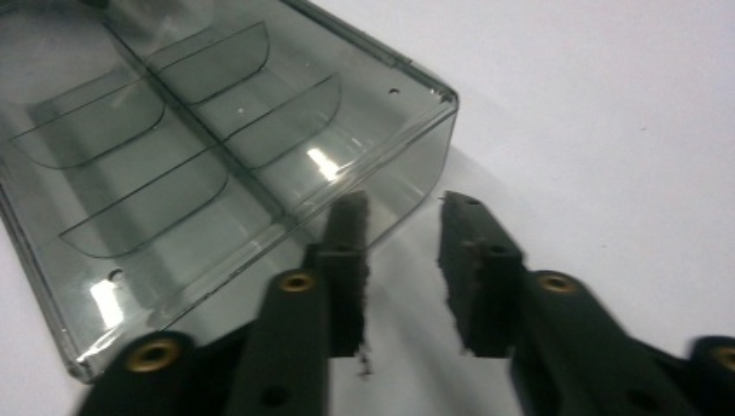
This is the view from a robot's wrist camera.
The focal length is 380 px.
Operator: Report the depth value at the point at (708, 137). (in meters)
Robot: Around 0.172 m.
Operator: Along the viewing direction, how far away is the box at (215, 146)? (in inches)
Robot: Depth: 6.9 in.
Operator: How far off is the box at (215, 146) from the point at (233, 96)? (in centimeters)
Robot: It comes to 3.5 cm.
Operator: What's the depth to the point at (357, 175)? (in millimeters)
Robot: Estimated at 95 mm.
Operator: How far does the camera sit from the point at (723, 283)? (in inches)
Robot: About 5.2 in from the camera.
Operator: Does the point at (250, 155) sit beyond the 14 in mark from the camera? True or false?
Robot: false
